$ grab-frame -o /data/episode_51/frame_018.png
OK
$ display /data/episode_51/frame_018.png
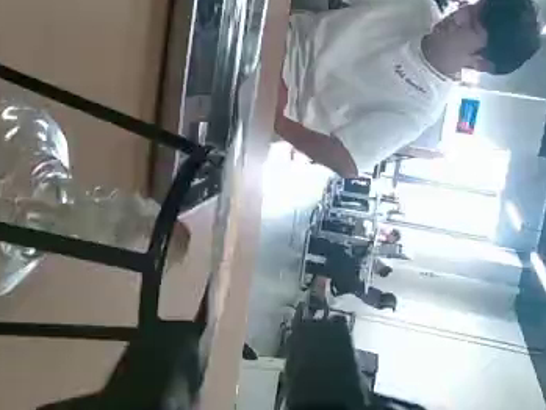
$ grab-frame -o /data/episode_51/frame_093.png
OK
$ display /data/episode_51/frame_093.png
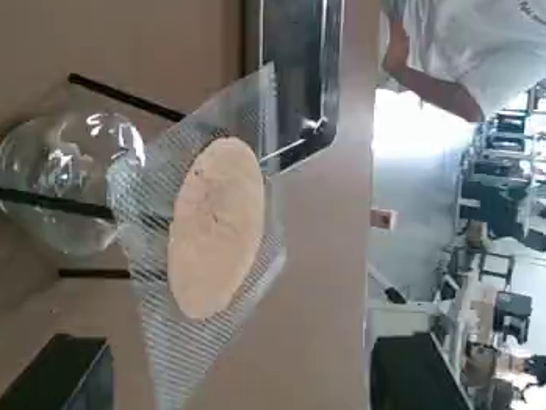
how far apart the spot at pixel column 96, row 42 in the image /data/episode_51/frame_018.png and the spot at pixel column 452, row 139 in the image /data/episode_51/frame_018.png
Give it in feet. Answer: About 19.2 feet
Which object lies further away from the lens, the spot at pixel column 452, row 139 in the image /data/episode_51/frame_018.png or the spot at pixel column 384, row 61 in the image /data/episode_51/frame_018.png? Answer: The spot at pixel column 452, row 139 in the image /data/episode_51/frame_018.png
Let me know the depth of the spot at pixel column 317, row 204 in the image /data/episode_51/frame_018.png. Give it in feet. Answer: About 19.6 feet
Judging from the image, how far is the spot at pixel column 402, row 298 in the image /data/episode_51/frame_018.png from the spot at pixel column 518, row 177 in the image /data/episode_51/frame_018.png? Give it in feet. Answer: About 5.3 feet
